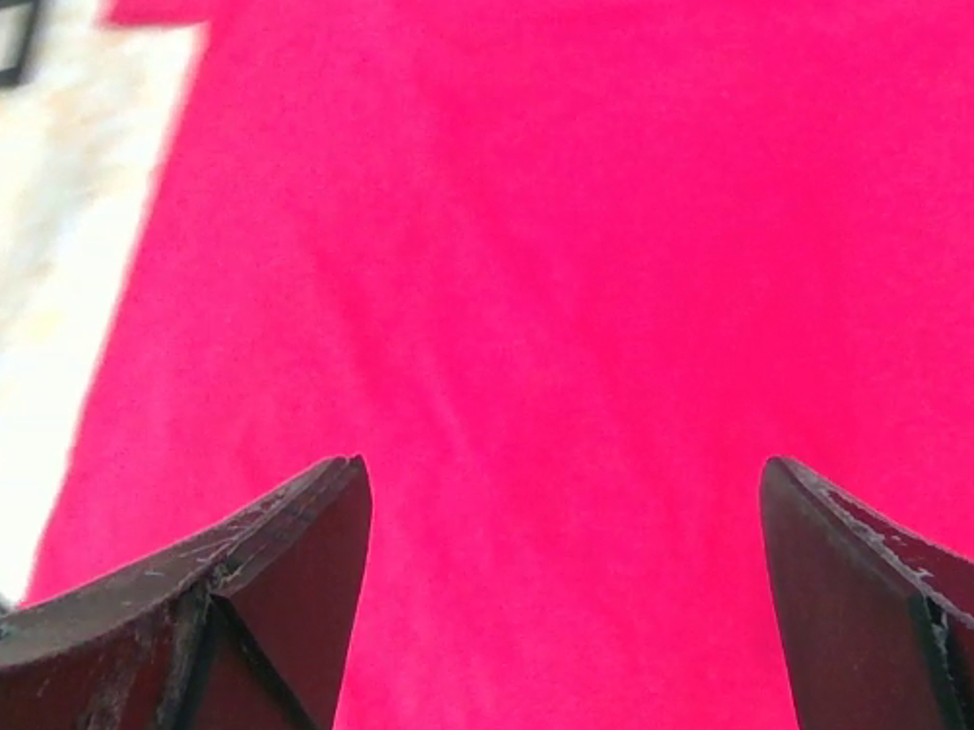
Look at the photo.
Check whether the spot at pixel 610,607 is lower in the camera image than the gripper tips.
Yes.
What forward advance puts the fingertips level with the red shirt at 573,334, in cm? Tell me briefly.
Around 16.3 centimetres forward.
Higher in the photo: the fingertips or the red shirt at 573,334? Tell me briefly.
The red shirt at 573,334 is higher in the photo.
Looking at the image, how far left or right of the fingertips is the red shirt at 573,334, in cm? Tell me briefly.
0.1 centimetres to the right, more or less.
